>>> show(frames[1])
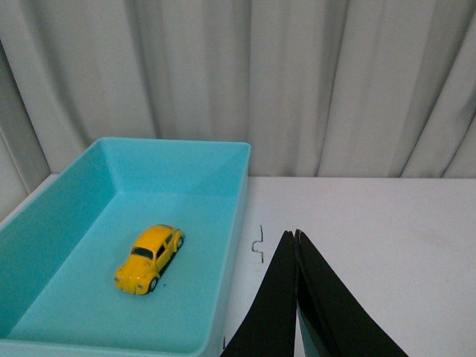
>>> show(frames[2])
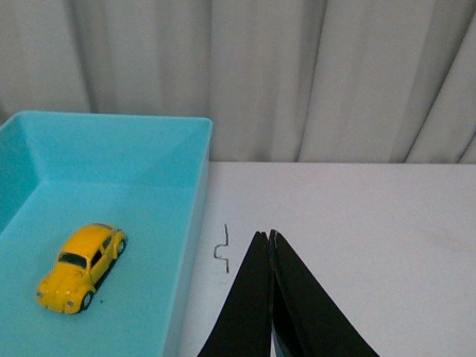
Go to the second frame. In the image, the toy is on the left.
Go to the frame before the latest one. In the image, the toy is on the left.
